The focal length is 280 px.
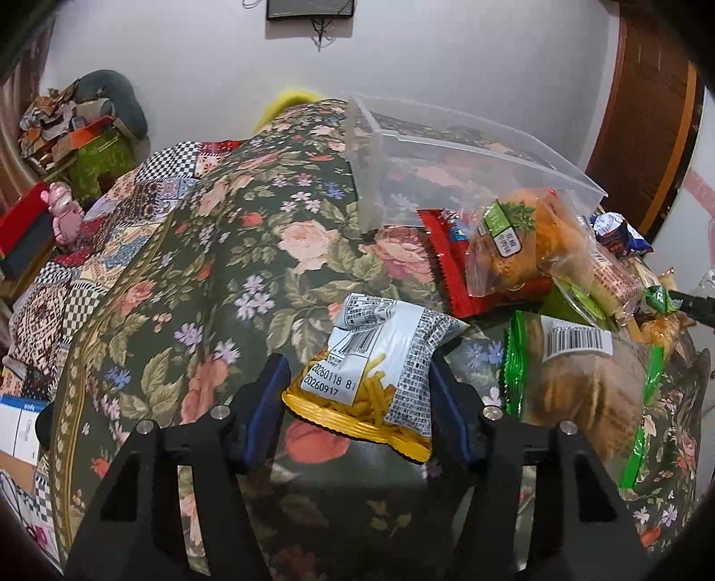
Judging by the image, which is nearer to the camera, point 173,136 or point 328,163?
point 328,163

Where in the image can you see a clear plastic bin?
(452, 166)

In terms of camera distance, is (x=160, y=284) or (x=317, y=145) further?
(x=317, y=145)

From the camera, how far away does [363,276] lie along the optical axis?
173 mm

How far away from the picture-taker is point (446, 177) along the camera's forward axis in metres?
0.171

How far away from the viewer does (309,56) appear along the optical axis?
0.958 m

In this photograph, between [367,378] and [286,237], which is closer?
[367,378]

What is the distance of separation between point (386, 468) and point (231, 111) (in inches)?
60.66

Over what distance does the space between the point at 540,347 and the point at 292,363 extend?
0.385ft

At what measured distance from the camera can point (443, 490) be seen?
8.8 cm

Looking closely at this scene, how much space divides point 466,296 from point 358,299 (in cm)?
5.8

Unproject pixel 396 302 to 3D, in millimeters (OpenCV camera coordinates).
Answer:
(17, 6, 117)

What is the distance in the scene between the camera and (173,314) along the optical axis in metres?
0.176

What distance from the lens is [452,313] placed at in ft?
0.495

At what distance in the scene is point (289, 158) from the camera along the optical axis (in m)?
0.276

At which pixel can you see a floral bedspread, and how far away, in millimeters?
[233, 277], 154 millimeters

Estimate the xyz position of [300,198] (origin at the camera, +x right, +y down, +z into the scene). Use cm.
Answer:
(-4.8, -7.5, 21.5)

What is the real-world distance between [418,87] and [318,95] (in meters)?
0.532

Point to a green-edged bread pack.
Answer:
[577,380]

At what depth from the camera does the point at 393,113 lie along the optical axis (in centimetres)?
26.0
